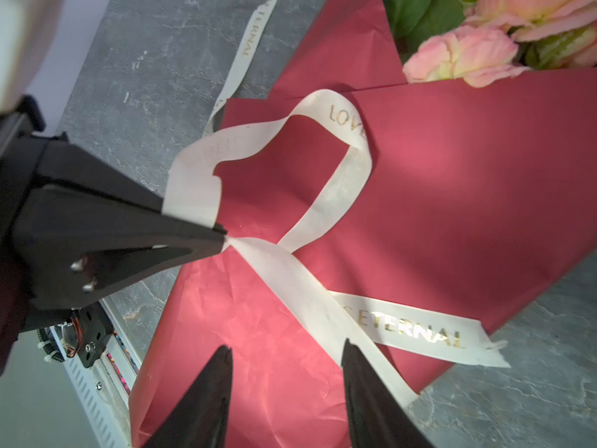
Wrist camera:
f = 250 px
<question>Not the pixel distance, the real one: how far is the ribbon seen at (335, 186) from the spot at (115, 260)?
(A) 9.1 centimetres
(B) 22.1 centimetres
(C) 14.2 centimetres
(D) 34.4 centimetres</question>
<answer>(C)</answer>
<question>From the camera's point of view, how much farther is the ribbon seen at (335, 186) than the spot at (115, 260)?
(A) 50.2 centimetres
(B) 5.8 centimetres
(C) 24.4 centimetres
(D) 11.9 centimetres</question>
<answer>(B)</answer>
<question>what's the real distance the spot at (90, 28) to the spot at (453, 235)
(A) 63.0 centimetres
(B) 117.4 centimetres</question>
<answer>(A)</answer>
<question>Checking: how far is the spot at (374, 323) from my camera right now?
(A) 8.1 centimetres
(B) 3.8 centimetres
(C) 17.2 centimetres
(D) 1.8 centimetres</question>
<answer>(C)</answer>
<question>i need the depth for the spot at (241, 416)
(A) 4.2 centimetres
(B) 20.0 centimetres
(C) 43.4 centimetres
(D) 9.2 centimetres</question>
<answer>(B)</answer>
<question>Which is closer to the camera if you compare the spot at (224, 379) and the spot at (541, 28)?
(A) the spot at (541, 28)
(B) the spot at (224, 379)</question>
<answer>(B)</answer>
